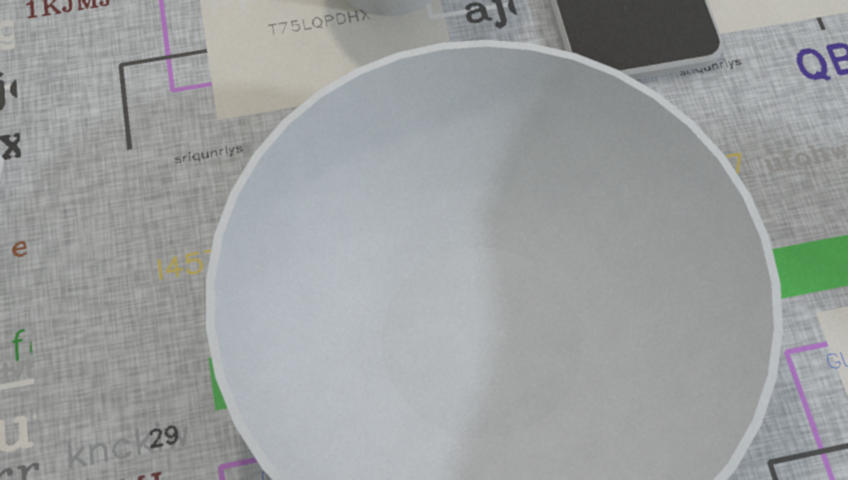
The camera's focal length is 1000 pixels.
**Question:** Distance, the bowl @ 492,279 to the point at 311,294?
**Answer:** 7.4 cm

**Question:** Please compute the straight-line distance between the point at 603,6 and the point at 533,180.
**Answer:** 10.1 cm

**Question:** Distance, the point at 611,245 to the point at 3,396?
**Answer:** 24.6 cm

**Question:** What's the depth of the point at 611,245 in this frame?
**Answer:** 40.3 cm

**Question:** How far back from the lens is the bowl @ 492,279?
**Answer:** 40.8 cm

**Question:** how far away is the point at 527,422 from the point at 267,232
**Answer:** 12.3 cm

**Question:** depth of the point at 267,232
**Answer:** 37.2 cm

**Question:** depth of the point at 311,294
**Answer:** 38.9 cm

